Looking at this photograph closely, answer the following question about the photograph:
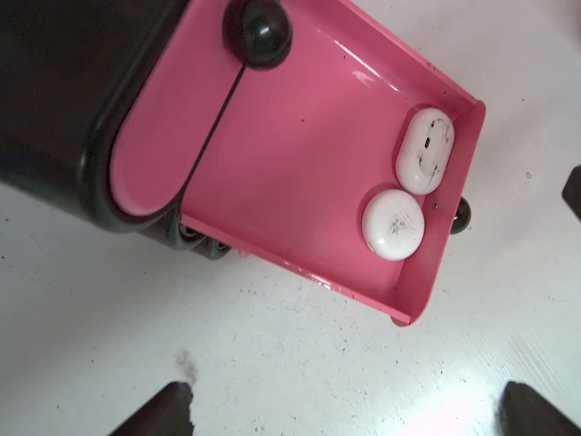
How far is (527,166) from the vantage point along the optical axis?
0.903 feet

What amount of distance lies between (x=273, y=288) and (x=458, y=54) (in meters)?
0.274

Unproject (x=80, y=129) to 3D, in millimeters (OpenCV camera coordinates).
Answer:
(-64, -26, 116)

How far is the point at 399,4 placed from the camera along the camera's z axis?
31.9 cm

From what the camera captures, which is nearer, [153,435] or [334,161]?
[153,435]

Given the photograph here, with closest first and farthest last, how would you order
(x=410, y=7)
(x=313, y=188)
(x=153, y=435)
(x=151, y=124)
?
1. (x=153, y=435)
2. (x=151, y=124)
3. (x=313, y=188)
4. (x=410, y=7)

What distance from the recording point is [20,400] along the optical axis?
285 millimetres

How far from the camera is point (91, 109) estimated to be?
11.6 centimetres

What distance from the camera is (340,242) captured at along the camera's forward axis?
240 mm

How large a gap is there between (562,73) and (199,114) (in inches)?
13.78

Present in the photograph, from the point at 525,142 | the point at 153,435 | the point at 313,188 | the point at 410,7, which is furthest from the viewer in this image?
the point at 410,7

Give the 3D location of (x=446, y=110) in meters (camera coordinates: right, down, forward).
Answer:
(0.133, -0.085, 0.261)

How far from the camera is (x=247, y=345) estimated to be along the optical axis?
27.4 centimetres

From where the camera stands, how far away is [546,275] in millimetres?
256

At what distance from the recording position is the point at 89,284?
0.297 metres

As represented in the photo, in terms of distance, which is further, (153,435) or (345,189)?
(345,189)

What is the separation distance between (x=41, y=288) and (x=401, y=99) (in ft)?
1.052

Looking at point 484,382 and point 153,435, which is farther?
point 484,382

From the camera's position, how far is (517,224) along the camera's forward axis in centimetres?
26.7

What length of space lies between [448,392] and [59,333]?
310 mm

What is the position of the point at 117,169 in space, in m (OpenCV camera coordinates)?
(-0.057, -0.015, 0.124)

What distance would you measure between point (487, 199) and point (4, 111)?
0.308 metres

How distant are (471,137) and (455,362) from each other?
0.172 m
